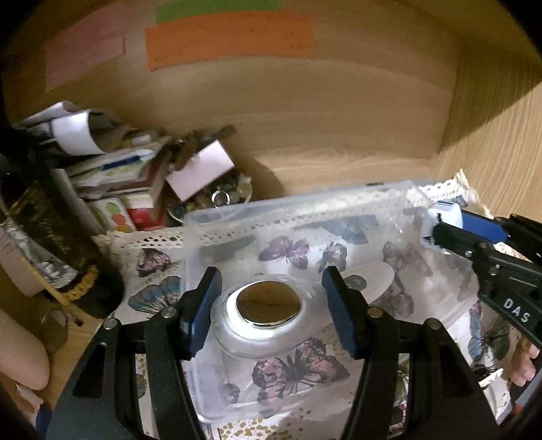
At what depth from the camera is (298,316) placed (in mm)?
99

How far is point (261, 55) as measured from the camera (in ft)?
0.646

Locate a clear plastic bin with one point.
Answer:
(238, 215)

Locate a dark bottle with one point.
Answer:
(48,229)

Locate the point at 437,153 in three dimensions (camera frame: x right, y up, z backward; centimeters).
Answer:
(35.8, 14.3, -33.9)

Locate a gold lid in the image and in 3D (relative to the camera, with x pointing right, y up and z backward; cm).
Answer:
(269,303), at (-0.1, -4.2, -10.2)

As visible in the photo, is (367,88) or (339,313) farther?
(367,88)

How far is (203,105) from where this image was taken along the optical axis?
0.744 ft

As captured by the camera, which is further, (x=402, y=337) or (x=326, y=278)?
(x=326, y=278)

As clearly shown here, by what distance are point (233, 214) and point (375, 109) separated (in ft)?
0.862

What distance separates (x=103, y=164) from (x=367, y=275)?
0.819ft

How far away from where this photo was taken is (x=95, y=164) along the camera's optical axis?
0.478 feet

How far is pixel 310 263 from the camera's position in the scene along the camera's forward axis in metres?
0.226

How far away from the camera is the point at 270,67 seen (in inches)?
8.23

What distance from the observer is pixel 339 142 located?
0.976ft

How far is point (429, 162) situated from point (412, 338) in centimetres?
44.4

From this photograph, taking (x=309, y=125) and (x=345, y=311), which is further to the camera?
(x=309, y=125)

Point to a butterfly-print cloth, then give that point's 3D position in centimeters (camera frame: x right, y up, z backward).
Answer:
[152,263], at (-12.9, -4.8, -20.3)

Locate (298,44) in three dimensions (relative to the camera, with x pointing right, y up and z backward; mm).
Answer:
(33, 210, -189)

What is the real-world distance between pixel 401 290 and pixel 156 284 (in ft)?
0.854

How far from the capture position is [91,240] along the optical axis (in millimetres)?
159
